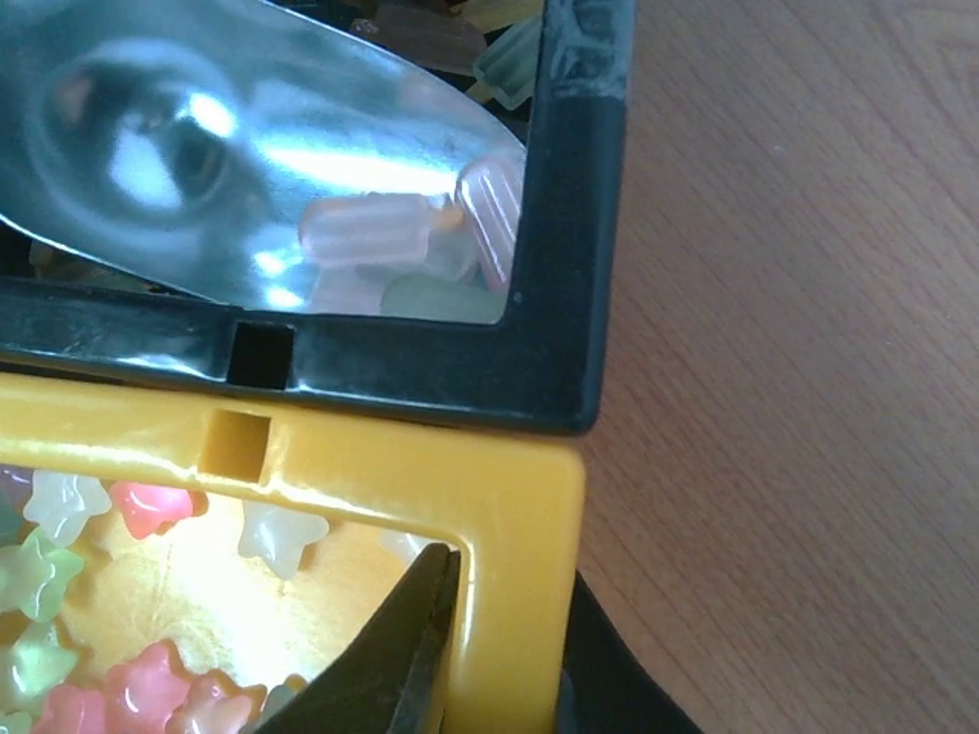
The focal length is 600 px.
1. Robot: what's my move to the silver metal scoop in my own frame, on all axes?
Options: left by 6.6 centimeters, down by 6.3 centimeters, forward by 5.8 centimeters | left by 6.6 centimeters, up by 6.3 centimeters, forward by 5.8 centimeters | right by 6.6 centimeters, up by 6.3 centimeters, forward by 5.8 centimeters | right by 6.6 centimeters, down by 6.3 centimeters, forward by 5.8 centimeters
left by 6.6 centimeters, up by 6.3 centimeters, forward by 5.8 centimeters
